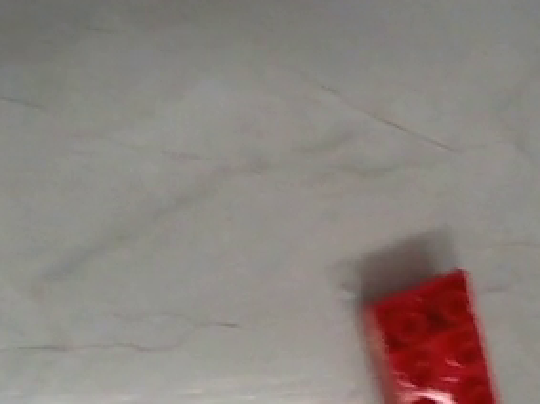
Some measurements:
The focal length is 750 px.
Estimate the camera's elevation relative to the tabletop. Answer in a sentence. The lens's height over the tabletop is 211 mm.
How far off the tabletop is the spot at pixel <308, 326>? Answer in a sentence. The spot at pixel <308, 326> is 0 mm above the tabletop.
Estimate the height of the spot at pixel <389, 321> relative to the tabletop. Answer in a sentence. Measured up from the tabletop, the spot at pixel <389, 321> is at 19 mm.
